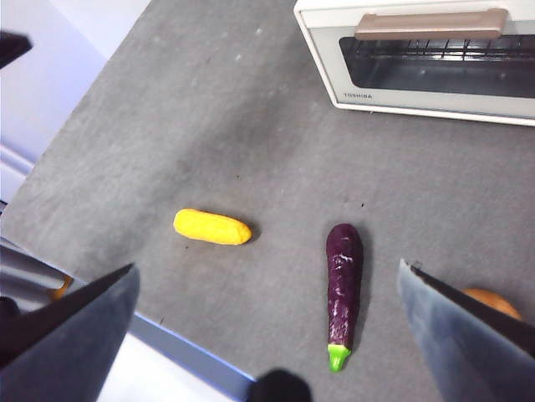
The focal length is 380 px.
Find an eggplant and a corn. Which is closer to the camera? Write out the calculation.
Eggplant: at (343, 280), depth ≈ 43.1 cm
Corn: at (211, 227), depth ≈ 53.8 cm
Comparison: 43.1 < 53.8
Answer: eggplant
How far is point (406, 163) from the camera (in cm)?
50.6
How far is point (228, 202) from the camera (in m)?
0.598
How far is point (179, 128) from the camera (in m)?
0.729
